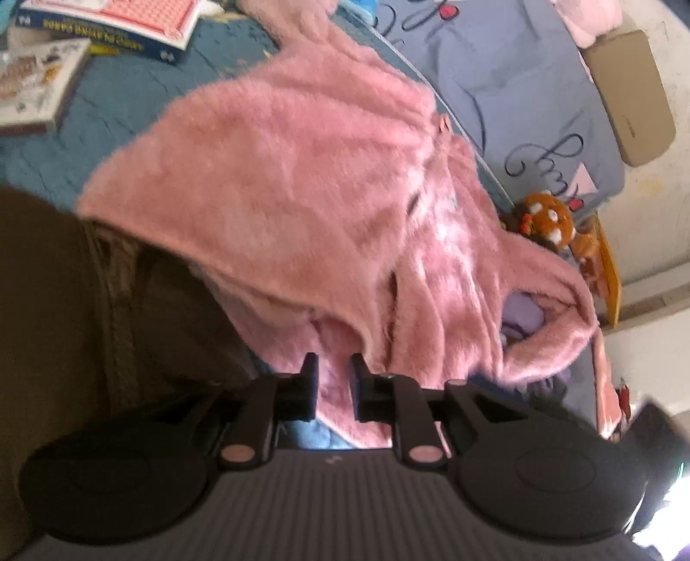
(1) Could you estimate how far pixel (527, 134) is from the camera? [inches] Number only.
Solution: 24.0
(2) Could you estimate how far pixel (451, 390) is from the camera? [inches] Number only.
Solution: 3.4
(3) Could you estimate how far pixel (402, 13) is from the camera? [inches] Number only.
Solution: 19.5
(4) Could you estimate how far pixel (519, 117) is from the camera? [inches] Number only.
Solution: 23.2
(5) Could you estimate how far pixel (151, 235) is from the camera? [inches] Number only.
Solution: 4.4
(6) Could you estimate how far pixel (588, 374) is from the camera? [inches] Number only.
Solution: 18.9
